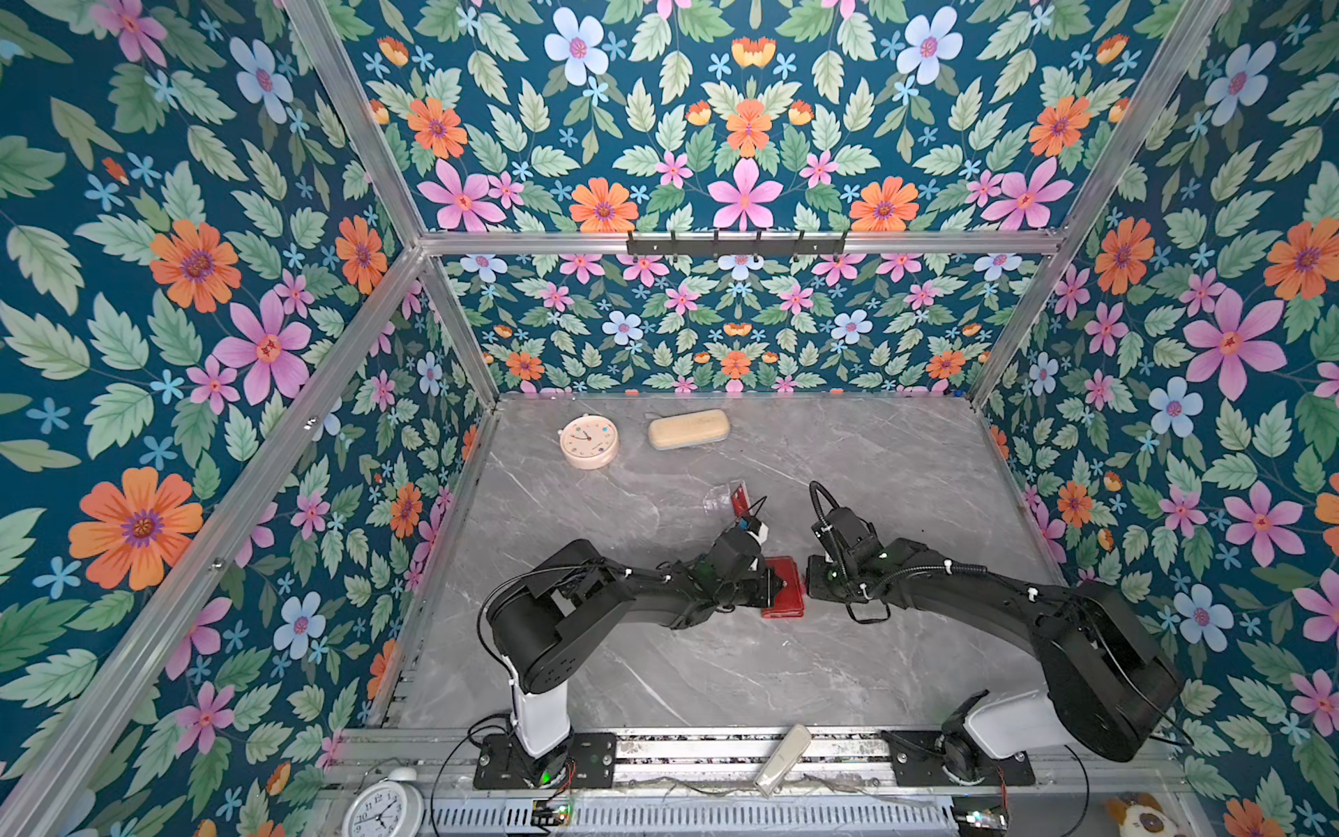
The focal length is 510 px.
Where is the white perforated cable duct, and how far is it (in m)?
(484, 815), 0.721 m
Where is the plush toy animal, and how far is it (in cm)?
(1137, 814), 68.9 cm
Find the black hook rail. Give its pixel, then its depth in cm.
(717, 247), 93.8 cm
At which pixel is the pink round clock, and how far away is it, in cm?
(589, 441), 111.9 cm
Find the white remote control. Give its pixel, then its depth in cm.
(793, 744), 74.8 cm
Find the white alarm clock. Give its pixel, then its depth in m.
(392, 805), 0.694 m
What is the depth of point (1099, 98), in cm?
78.3
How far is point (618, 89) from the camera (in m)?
0.766
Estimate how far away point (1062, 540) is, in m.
0.993
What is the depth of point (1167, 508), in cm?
77.3
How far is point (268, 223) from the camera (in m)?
0.659
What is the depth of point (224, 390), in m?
0.603
